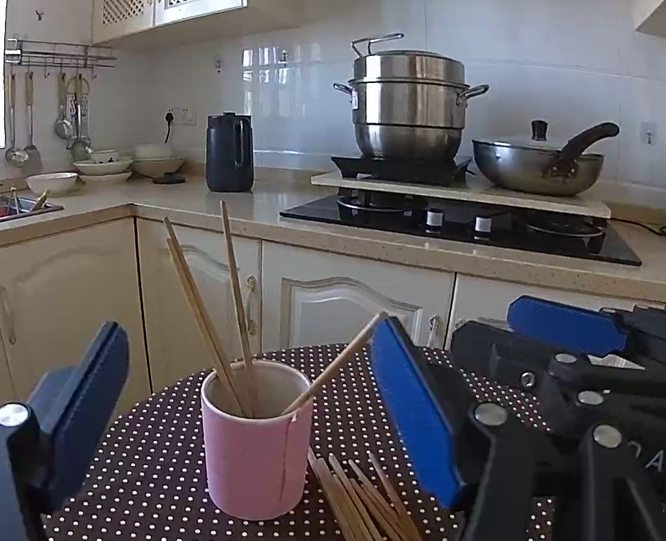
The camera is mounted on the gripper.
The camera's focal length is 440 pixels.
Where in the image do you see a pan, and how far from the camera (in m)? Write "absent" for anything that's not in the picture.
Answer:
(540, 162), 0.771 m
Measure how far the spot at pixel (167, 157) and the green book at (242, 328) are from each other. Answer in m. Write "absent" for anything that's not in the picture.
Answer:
absent
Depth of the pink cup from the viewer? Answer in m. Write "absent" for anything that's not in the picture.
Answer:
0.281
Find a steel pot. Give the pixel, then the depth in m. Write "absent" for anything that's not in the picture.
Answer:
(411, 106), 0.896 m
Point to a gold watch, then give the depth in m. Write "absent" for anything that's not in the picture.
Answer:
absent
